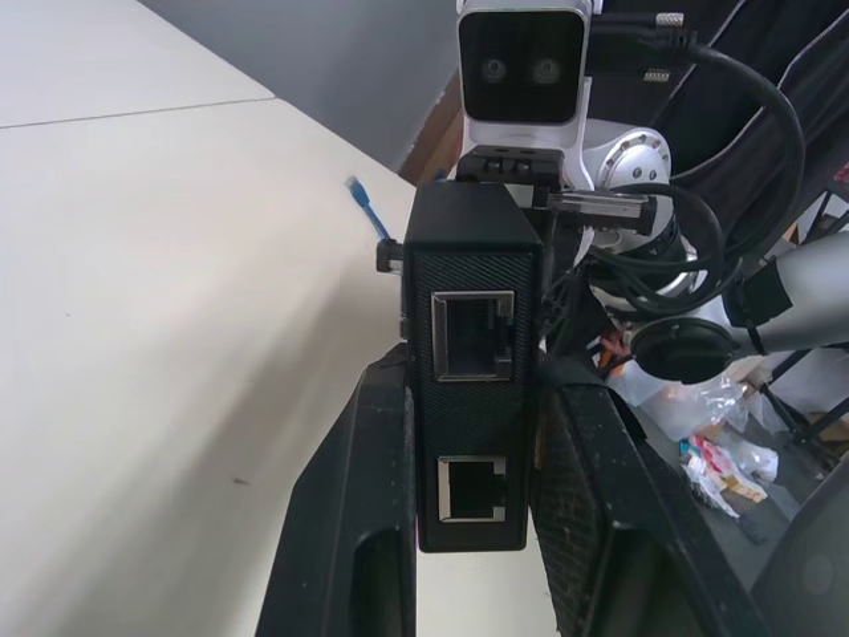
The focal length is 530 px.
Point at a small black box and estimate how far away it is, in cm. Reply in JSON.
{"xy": [472, 248], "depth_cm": 8.0}
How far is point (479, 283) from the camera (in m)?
0.081
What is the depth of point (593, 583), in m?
0.062
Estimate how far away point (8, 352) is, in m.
0.198
